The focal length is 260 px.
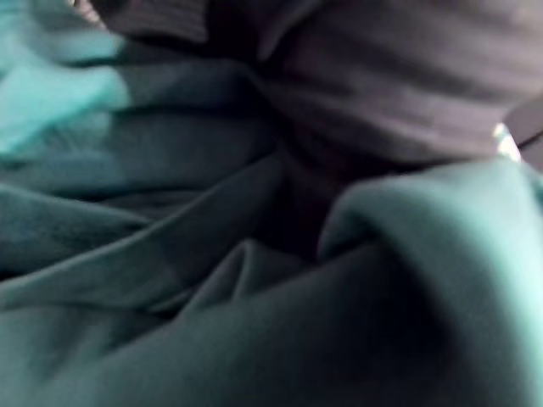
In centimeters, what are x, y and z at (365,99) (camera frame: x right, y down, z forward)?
(2.2, -2.8, 6.5)

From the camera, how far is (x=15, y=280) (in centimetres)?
5.5

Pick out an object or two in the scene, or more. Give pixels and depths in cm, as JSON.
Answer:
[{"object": "cloth", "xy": [213, 322], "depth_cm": 3.8}]

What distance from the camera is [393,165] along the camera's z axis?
6.9cm

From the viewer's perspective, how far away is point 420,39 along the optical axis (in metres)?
0.08

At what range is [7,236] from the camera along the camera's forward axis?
0.209 feet

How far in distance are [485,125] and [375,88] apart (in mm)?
31

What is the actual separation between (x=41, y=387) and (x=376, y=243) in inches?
3.41

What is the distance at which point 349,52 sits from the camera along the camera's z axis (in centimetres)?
6.2

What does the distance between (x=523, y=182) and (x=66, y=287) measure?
88 millimetres

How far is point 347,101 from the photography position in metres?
0.07

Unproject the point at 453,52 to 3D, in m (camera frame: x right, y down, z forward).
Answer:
(0.055, -0.049, 0.079)

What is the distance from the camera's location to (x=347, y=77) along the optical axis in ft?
0.20

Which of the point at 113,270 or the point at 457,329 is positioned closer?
the point at 457,329

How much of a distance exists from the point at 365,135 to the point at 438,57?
0.04m

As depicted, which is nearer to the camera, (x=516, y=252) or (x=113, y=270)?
(x=516, y=252)

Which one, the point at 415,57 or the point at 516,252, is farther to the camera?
the point at 415,57

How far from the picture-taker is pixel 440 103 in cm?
6.6
